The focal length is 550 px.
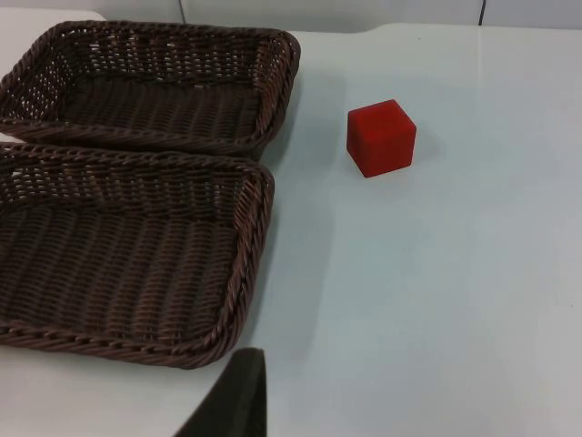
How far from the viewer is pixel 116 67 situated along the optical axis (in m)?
0.643

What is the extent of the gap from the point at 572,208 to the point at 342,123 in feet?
0.785

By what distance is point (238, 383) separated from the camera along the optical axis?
9.8 cm

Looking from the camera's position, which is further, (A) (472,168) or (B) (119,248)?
(A) (472,168)

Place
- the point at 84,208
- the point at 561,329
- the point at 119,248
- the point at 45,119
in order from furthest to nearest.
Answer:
the point at 45,119, the point at 84,208, the point at 119,248, the point at 561,329

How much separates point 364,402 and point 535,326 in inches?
5.74

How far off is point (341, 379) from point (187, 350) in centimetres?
11.6

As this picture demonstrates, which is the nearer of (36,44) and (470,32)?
(36,44)

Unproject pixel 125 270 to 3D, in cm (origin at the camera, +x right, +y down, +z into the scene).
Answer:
(-13.9, 3.1, 46.8)

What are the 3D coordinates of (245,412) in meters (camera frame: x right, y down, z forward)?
(-0.007, 0.028, 0.088)

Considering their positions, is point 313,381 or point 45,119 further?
point 45,119

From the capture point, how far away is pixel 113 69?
645mm

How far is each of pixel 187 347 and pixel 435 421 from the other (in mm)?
176

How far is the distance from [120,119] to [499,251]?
404 mm

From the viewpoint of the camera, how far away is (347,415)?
0.389 meters

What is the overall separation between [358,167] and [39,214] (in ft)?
1.003

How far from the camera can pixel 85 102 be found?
62.3 cm

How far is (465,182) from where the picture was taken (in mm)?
529

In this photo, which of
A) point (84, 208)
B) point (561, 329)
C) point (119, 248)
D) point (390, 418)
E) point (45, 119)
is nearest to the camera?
point (390, 418)

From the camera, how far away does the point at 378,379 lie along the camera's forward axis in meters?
0.404

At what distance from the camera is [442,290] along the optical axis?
45.1cm

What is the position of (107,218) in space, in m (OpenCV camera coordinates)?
(-0.166, -0.014, 0.508)

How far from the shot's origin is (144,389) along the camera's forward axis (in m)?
0.412
